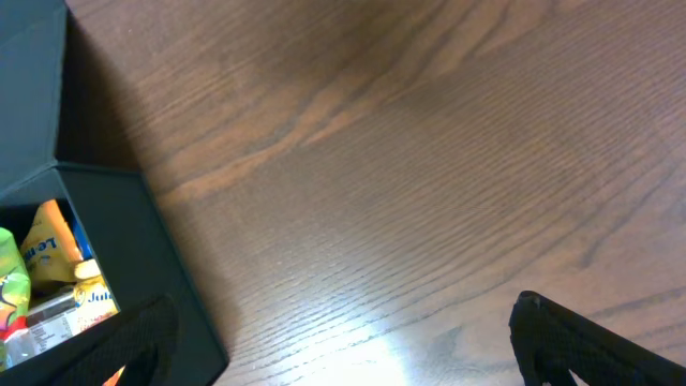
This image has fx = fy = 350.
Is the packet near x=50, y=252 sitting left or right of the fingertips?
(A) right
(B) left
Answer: (B)
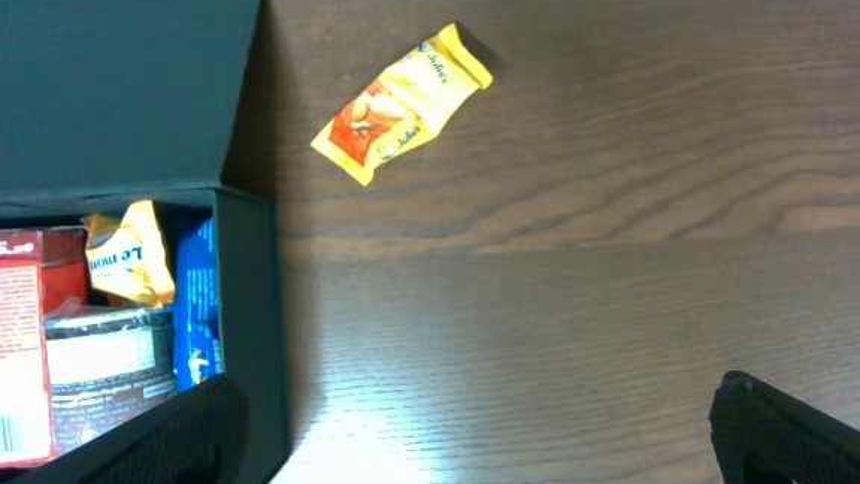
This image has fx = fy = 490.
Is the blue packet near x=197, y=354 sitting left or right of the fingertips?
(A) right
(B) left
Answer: (B)
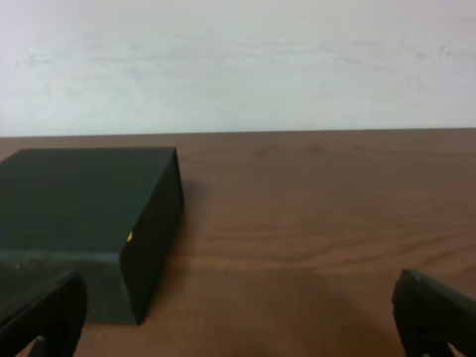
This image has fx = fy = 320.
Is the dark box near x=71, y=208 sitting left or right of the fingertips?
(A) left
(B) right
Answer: (A)
